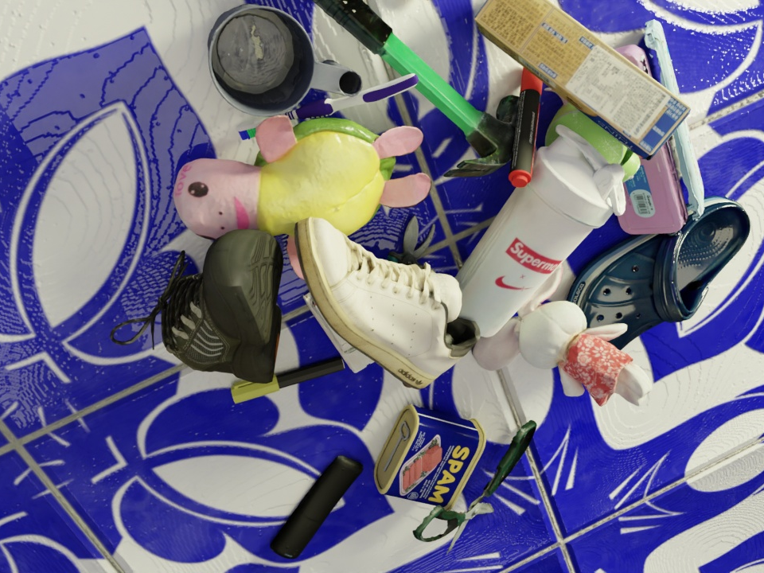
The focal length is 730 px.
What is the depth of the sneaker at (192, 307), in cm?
66.6
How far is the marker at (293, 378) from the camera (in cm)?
79.5
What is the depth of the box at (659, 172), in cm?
78.2
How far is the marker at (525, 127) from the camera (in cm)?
70.1
